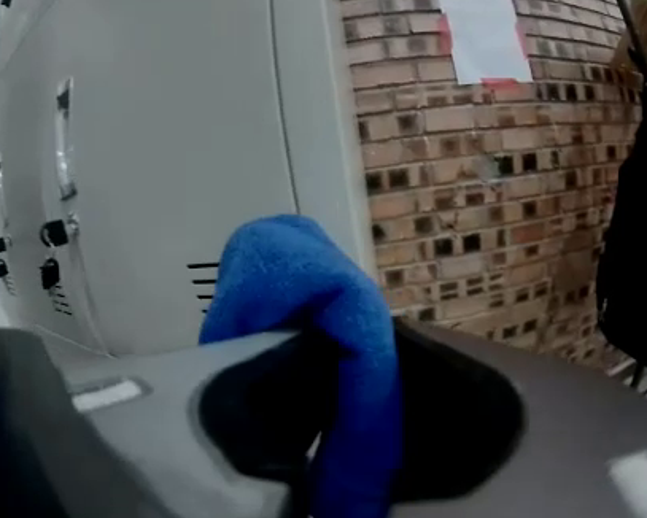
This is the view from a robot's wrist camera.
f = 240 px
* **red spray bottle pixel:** not in view
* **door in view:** yep
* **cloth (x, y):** x=307, y=305
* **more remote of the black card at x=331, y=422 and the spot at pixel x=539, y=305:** not in frame
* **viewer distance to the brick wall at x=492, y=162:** 442 millimetres
